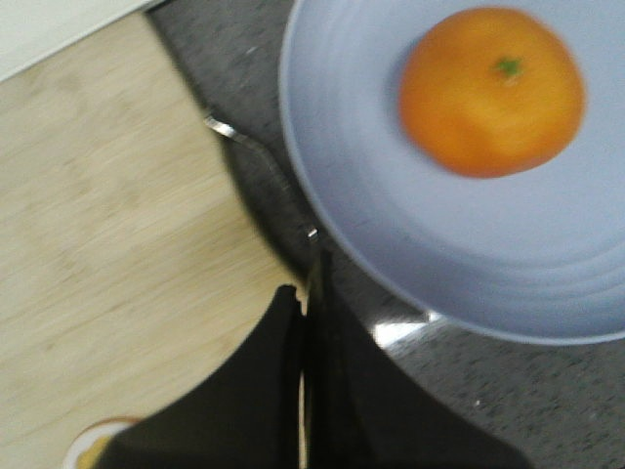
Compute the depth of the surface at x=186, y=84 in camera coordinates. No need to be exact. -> About 24 centimeters.
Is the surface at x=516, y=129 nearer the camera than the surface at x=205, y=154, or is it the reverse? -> The surface at x=516, y=129.
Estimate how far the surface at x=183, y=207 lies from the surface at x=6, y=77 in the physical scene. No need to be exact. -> About 11 centimeters.
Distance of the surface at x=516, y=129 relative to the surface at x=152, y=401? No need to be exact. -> About 20 centimeters.
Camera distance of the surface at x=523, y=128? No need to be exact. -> About 18 centimeters.
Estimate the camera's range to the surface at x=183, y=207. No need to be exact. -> About 23 centimeters.
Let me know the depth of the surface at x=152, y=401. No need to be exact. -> About 23 centimeters.
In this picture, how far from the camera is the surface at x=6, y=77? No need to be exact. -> About 24 centimeters.
